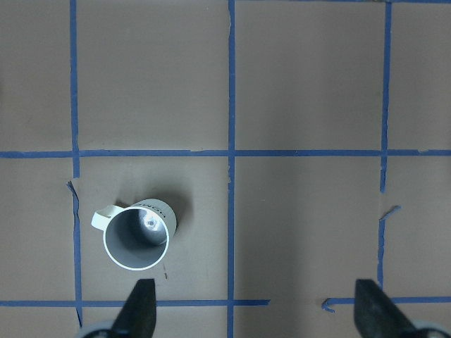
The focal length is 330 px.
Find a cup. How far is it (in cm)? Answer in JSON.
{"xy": [138, 230], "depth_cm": 51.4}
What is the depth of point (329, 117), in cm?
51.0
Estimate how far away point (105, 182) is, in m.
0.510
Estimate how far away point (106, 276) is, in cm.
51.9
